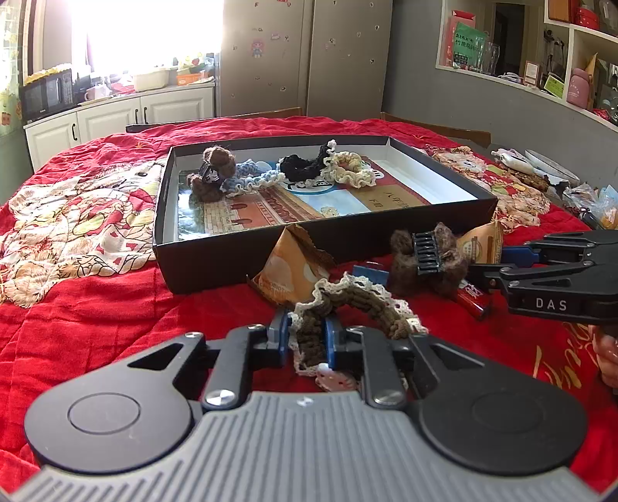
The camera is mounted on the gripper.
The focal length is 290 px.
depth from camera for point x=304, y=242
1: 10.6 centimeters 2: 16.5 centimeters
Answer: 2: 16.5 centimeters
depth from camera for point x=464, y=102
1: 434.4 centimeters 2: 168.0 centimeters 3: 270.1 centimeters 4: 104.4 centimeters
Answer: 4: 104.4 centimeters
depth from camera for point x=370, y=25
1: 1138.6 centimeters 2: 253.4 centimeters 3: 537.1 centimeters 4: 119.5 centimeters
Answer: 4: 119.5 centimeters
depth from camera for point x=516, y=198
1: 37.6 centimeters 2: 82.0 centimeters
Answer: 1: 37.6 centimeters
